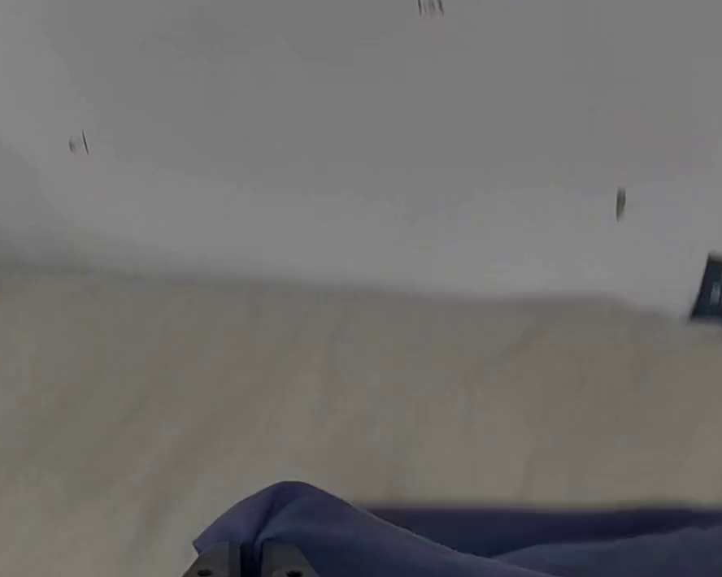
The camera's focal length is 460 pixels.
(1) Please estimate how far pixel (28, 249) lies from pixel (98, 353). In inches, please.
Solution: 20.5 in
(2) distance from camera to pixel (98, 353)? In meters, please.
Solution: 0.524 m
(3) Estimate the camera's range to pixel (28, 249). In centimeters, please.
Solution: 82.7 cm
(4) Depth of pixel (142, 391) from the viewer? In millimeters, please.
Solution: 466 mm
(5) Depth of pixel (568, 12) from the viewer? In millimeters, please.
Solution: 588 mm
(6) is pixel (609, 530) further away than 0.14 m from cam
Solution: yes
